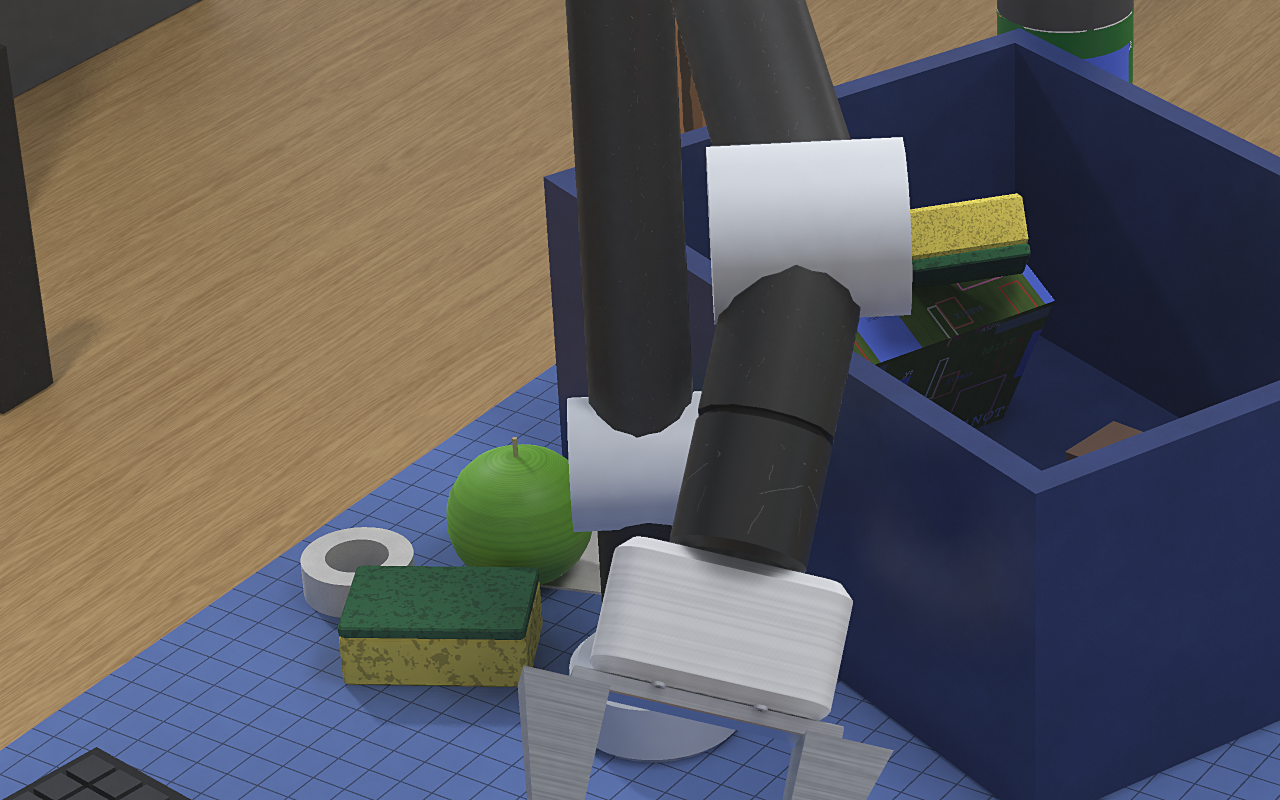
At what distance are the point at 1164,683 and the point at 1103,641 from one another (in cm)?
5.0

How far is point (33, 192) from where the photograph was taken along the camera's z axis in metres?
4.030

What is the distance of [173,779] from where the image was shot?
1.733 meters

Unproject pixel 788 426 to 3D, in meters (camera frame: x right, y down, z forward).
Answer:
(0.049, 0.009, 1.231)

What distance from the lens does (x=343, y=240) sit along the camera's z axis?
388.8 centimetres

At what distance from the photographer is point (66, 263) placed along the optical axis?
152.47 inches

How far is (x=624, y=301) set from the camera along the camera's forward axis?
5.393ft

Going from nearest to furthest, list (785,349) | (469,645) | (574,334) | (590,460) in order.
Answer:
1. (785,349)
2. (590,460)
3. (469,645)
4. (574,334)

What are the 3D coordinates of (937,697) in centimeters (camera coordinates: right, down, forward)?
(13.5, 13.5, 170.3)

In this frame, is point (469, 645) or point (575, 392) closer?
point (469, 645)

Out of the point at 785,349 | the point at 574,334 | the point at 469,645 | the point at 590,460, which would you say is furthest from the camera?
the point at 574,334

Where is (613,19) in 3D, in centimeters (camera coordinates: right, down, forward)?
(-1.1, -16.2, 160.3)

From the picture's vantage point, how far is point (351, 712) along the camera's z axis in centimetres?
177.5

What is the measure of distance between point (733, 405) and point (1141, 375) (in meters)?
0.794

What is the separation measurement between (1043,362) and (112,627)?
4.569ft

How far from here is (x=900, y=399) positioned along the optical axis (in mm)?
1661

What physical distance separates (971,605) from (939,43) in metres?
2.662

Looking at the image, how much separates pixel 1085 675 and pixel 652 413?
0.222 meters

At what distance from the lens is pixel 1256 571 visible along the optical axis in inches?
66.10

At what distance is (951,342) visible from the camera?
6.188ft

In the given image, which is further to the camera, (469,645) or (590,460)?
(469,645)

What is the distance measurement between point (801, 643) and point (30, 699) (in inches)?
79.11
